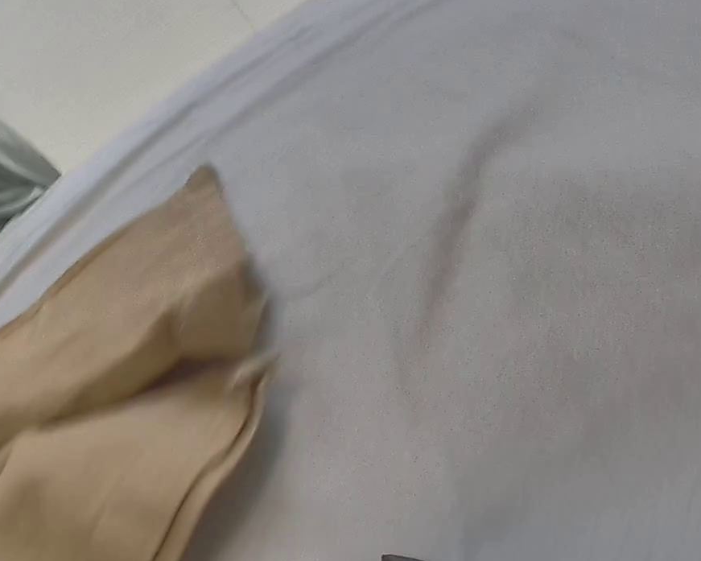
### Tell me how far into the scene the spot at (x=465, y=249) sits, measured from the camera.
14 cm

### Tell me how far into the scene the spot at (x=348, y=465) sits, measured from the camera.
11 cm

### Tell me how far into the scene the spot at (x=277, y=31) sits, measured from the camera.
72 cm

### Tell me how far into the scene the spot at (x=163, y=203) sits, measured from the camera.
31 cm

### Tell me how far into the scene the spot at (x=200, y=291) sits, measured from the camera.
13 cm

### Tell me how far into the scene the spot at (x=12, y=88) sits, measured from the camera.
97 cm

